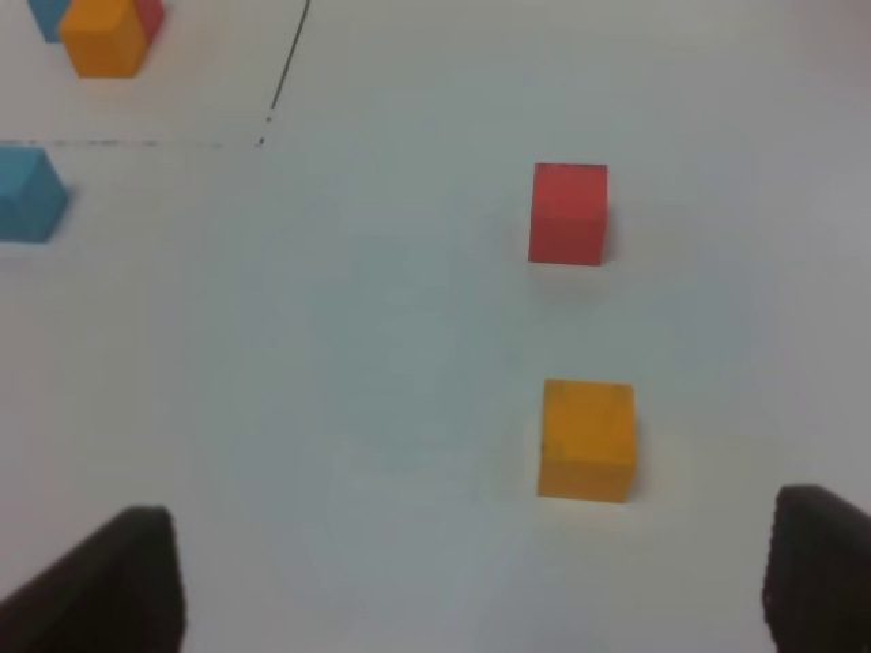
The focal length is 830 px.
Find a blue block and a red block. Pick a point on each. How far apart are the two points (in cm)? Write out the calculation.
Blue block: at (27, 195), depth ≈ 47.2 cm
Red block: at (568, 212), depth ≈ 43.9 cm
Offset across the image ≈ 30.0 cm
Depth offset = 47.2 - 43.9 = 3.3 cm
Total distance = √(offset across the image² + depth offset²) = √(30.0² + 3.3²) = 30.2 cm
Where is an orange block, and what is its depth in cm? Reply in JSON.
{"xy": [585, 438], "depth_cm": 35.7}
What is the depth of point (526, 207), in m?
0.50
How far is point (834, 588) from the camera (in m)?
0.10
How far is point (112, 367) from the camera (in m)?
0.42
